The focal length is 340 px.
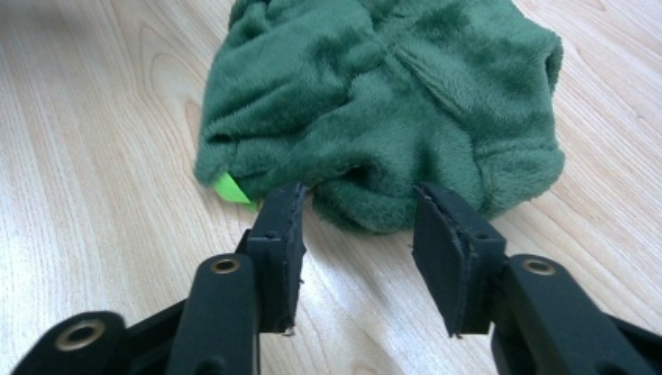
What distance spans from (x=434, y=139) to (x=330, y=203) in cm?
4.6

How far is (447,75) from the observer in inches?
4.95

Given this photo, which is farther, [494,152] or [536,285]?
[494,152]

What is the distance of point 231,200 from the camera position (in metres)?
0.150

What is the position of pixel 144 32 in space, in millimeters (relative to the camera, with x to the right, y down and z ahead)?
(-113, -94, 205)

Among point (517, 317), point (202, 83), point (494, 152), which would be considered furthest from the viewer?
point (202, 83)

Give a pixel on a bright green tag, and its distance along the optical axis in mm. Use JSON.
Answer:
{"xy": [231, 188], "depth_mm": 143}

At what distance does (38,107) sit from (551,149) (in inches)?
9.51

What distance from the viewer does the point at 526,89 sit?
0.123 m

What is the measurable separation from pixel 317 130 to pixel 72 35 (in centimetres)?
17.9

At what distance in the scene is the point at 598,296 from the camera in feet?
0.482

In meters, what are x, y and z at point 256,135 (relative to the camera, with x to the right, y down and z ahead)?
(-0.030, -0.021, 0.139)

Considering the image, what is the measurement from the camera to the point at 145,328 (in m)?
0.060

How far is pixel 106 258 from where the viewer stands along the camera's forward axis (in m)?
0.143

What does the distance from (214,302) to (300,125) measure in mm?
89

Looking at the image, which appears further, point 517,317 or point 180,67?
point 180,67

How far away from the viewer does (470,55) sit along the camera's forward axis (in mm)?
129

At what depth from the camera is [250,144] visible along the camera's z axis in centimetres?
13.8
